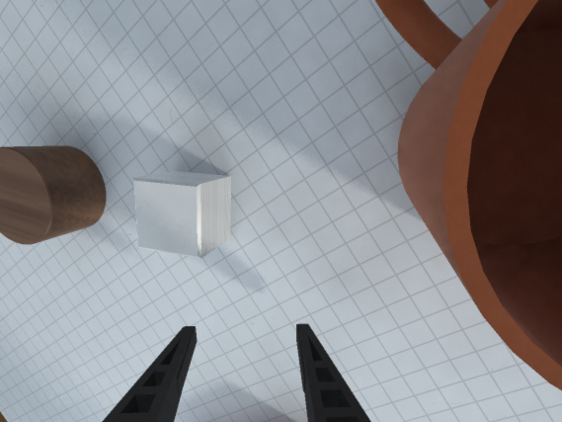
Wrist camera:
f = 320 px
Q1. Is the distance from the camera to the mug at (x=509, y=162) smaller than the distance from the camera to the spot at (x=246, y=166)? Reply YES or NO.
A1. YES

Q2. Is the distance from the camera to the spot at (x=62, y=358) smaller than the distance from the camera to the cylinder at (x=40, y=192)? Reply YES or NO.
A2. NO

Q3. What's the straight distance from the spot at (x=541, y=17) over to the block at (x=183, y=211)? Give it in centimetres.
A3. Approx. 13.0 cm

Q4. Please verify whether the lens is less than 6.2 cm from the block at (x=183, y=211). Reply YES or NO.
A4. NO

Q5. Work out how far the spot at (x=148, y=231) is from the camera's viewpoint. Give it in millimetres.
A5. Approx. 132 mm

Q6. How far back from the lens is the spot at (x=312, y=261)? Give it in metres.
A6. Approx. 0.148 m

